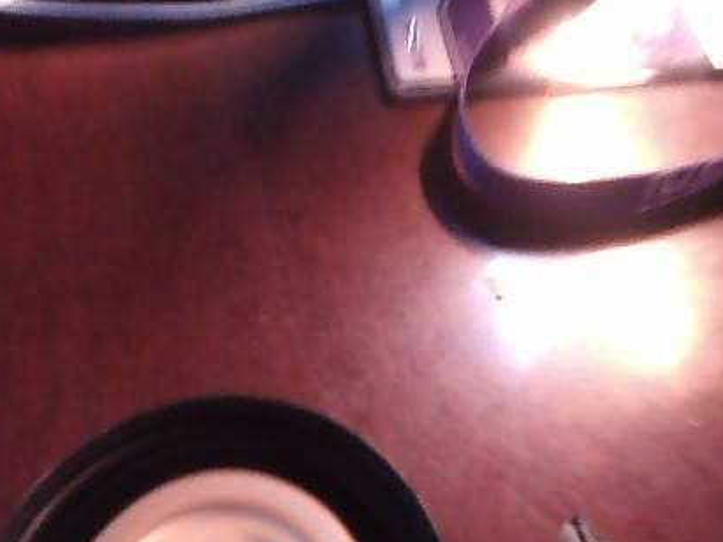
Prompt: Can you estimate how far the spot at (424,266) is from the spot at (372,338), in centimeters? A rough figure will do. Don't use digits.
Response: two centimetres

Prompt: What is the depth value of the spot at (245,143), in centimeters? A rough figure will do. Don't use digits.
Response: twenty centimetres

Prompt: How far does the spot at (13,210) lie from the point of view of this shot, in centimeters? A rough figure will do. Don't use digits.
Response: nineteen centimetres

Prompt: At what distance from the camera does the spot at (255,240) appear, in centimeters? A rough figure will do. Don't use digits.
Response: nineteen centimetres

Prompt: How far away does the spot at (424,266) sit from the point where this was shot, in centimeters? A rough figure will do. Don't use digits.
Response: eighteen centimetres

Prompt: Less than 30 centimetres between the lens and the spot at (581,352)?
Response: yep

